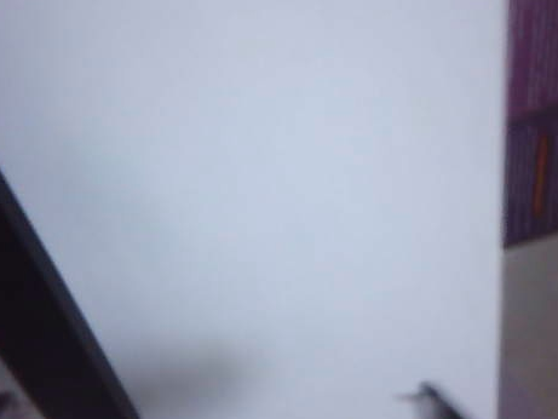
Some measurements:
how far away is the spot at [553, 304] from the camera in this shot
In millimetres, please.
Depth: 1751 millimetres.
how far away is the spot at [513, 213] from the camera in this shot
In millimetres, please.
Depth: 1508 millimetres.
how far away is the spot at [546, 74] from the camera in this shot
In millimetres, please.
Depth: 1293 millimetres.
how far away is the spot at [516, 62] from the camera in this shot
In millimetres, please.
Depth: 1253 millimetres.
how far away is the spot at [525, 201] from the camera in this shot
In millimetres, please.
Depth: 1498 millimetres.
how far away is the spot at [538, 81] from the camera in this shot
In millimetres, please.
Depth: 1298 millimetres.
